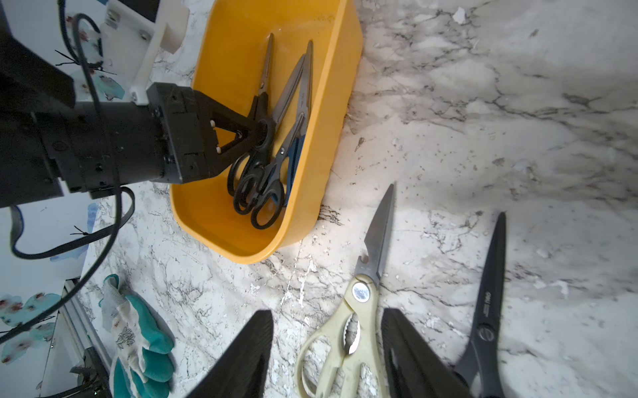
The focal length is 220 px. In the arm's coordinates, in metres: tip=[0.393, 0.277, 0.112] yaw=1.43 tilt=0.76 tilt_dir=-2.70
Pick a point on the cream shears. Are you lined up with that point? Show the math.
Cream shears: at (361, 293)
Spot straight below the gripper: (377, 281)
Gap right in the image ≈ -0.013 m
Gap up in the image ≈ -0.009 m
Image right, in the arm's axes = (cos(yaw), sin(yaw)) = (cos(1.43), sin(1.43)) = (0.140, 0.990)
Image up, in the arm's axes = (-sin(yaw), cos(yaw)) = (-0.990, 0.140)
Move = gap right * image right + gap up * image up = -0.013 * (0.140, 0.990) + (-0.009) * (-0.990, 0.140) = (0.007, -0.014) m
Target = tip + move = (0.393, 0.277) + (0.007, -0.014) = (0.400, 0.263) m
Distance to move = sqrt(0.007^2 + (-0.014)^2) = 0.016 m
Lined up (within 0.02 m)? 0.016 < 0.02, so yes
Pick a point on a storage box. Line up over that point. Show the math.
Storage box: at (207, 206)
Spot straight below the gripper: (377, 281)
Gap right in the image ≈ -0.166 m
Gap up in the image ≈ 0.060 m
Image right, in the arm's axes = (cos(yaw), sin(yaw)) = (cos(1.43), sin(1.43)) = (0.140, 0.990)
Image up, in the arm's axes = (-sin(yaw), cos(yaw)) = (-0.990, 0.140)
Move = gap right * image right + gap up * image up = -0.166 * (0.140, 0.990) + 0.060 * (-0.990, 0.140) = (-0.083, -0.156) m
Target = tip + move = (0.393, 0.277) + (-0.083, -0.156) = (0.310, 0.121) m
Distance to move = sqrt((-0.083)^2 + (-0.156)^2) = 0.177 m
Lined up before the move (within 0.02 m)? 0.177 >= 0.02, so no
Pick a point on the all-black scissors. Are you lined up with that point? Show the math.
All-black scissors: at (490, 293)
Spot straight below the gripper: (377, 281)
Gap right in the image ≈ 0.075 m
Gap up in the image ≈ 0.000 m
Image right, in the arm's axes = (cos(yaw), sin(yaw)) = (cos(1.43), sin(1.43)) = (0.140, 0.990)
Image up, in the arm's axes = (-sin(yaw), cos(yaw)) = (-0.990, 0.140)
Move = gap right * image right + gap up * image up = 0.075 * (0.140, 0.990) + 0.000 * (-0.990, 0.140) = (0.011, 0.074) m
Target = tip + move = (0.393, 0.277) + (0.011, 0.074) = (0.404, 0.351) m
Distance to move = sqrt(0.011^2 + 0.074^2) = 0.075 m
Lined up (within 0.02 m)? 0.075 >= 0.02, so no
